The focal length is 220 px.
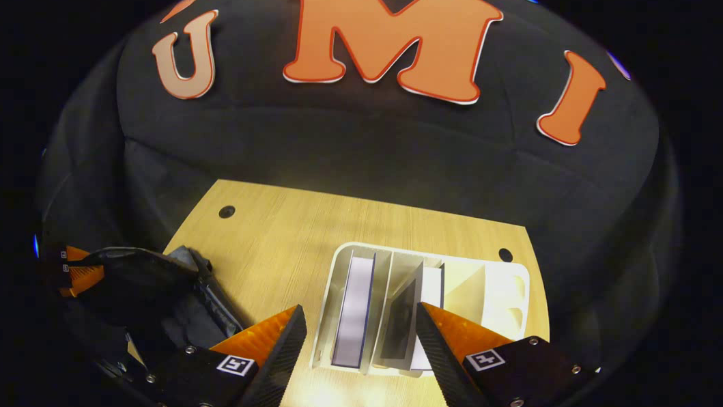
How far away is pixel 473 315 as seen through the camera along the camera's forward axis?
11.68 inches

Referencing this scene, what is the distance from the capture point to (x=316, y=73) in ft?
1.130

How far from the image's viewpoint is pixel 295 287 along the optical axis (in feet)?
1.460

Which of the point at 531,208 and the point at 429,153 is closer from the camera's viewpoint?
the point at 429,153

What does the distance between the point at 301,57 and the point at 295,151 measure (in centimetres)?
28.8

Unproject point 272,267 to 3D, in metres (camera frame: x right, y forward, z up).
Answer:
(-0.217, 0.478, -0.173)

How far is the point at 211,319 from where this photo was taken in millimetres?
322

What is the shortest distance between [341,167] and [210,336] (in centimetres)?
57.0

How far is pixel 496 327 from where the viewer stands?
248mm

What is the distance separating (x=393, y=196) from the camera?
2.123 feet

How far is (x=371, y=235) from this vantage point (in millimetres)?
576

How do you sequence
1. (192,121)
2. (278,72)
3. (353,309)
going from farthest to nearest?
(192,121), (278,72), (353,309)

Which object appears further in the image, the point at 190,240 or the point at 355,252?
the point at 190,240

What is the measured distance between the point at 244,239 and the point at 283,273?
17.1cm

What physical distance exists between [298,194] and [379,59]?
0.511 metres

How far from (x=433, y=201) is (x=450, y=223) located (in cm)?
9.8

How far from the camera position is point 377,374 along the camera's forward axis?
29.7 centimetres

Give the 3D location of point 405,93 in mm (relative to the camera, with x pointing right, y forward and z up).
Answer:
(85, 365, 240)

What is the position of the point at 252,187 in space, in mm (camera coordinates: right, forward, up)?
(-376, 696, 69)

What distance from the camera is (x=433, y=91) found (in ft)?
1.143

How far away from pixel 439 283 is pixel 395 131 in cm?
35.7

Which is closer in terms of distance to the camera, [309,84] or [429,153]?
[309,84]

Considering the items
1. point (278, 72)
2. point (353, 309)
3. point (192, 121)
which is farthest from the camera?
point (192, 121)
